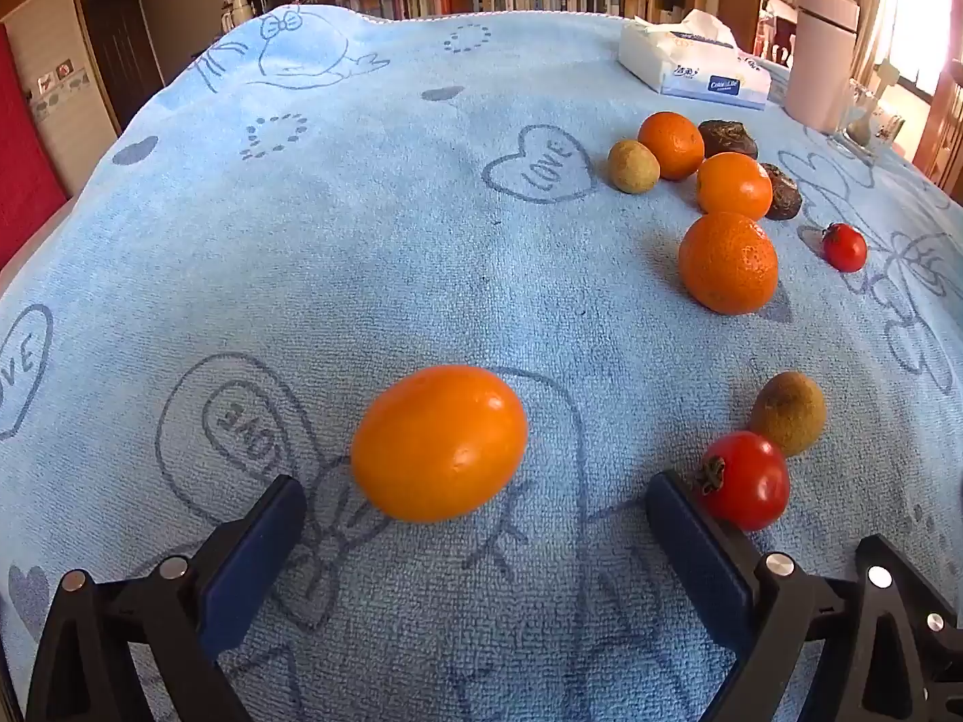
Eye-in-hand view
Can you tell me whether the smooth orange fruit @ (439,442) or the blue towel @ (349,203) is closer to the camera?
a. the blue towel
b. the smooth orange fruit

b

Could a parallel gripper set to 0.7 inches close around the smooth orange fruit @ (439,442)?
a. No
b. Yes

a

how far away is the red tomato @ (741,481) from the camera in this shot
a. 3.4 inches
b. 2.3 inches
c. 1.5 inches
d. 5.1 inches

a

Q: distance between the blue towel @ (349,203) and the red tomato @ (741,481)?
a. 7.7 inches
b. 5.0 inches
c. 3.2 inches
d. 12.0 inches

a

